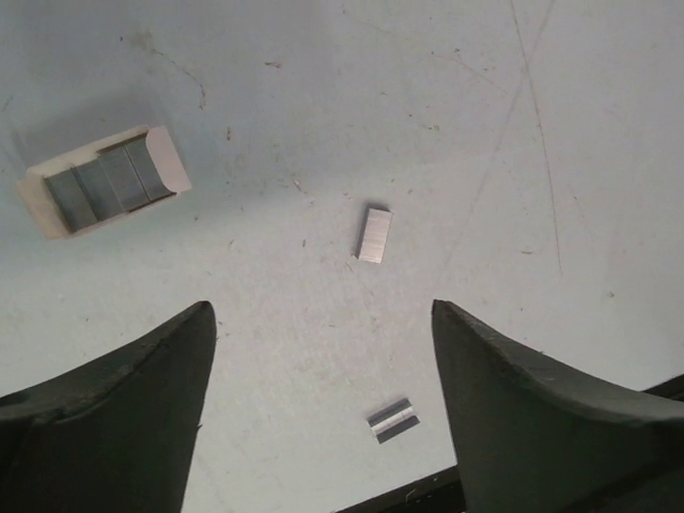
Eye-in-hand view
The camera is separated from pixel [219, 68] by 8.0 inches.
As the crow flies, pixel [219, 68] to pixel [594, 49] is 7.4 inches.
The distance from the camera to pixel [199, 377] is 5.1 inches.
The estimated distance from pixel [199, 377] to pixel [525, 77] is 8.2 inches.
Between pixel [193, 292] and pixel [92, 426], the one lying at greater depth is pixel [193, 292].
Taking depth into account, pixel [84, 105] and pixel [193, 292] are 3.8 inches apart.
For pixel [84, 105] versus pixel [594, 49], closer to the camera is pixel [84, 105].
